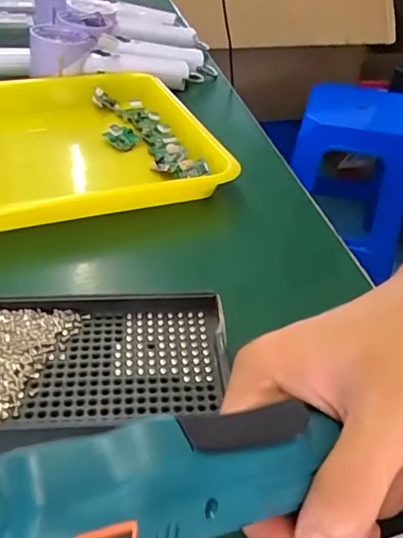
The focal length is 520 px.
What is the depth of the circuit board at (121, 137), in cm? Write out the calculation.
Opposite edges: (109, 125), (132, 148)
True size ~ 3.1 cm
Size in the image = sqrt((132 - 109)**2 + (148 - 125)**2) = 33 px
Distance = focal length * true size / size in the image = 520 * 3.1 / 33 = 48.8 cm
